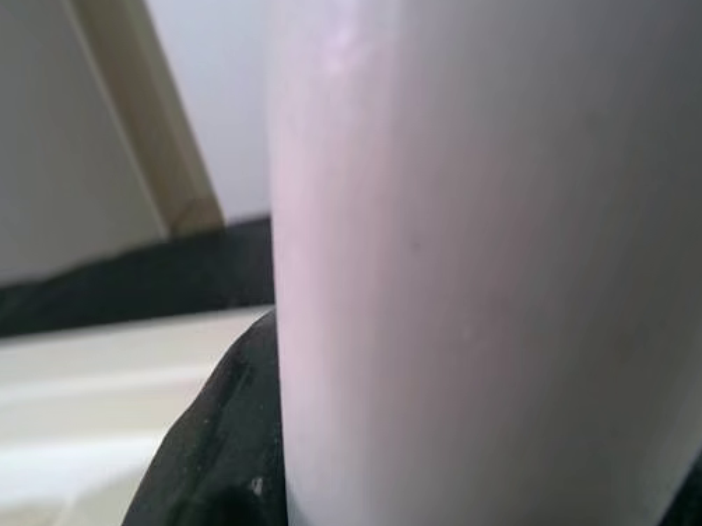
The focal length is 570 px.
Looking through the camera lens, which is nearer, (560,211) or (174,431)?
(560,211)

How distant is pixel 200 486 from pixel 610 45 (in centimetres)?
5.3

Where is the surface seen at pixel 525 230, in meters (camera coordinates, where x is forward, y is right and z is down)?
(0.045, 0.014, -0.003)

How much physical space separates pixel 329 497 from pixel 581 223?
36 mm

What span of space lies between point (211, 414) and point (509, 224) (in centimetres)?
4.0

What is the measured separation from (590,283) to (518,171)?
0.01 m

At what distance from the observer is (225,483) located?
0.06 meters

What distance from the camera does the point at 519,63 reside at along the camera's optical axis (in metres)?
0.04

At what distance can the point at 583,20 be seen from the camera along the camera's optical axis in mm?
39

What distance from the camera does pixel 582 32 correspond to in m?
0.04

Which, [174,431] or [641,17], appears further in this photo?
[174,431]

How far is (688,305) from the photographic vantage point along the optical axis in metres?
0.05

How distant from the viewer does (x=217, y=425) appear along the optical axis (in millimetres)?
63

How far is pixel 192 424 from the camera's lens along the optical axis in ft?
0.21

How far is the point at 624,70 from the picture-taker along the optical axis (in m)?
0.04

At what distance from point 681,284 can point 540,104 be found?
0.068 feet

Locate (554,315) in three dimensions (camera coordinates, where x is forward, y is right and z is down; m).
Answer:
(0.048, 0.018, 0.005)

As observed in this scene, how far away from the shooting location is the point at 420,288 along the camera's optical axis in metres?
0.05

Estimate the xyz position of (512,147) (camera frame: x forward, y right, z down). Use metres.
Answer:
(0.043, 0.012, -0.009)
